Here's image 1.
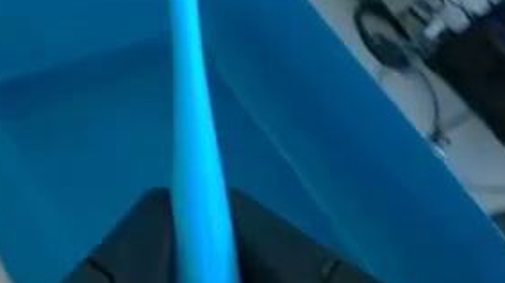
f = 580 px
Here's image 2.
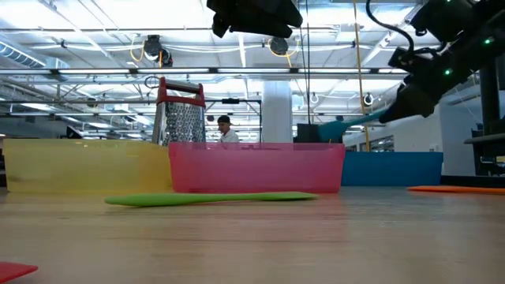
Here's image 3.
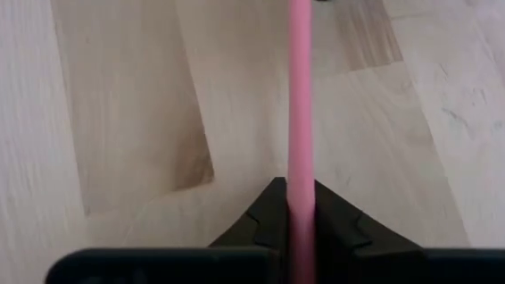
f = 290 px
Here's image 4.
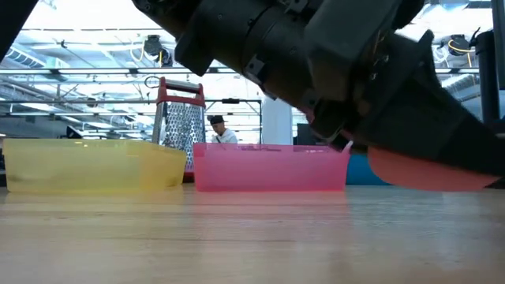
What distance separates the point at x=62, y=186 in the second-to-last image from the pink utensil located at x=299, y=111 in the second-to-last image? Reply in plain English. Best guess: 0.09 m.
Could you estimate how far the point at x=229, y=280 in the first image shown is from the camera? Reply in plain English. Depth: 0.08 m.
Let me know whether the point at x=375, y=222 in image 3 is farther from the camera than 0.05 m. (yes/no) Yes.
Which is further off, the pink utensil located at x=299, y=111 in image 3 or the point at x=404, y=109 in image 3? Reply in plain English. The point at x=404, y=109 in image 3 sits farther back.
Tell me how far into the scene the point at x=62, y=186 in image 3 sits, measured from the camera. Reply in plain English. Looks like 0.10 m.
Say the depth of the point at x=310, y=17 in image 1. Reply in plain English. Roughly 0.30 m.
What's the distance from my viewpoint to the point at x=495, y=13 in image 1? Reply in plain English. Depth: 2.35 m.
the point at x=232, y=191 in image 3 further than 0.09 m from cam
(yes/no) Yes.
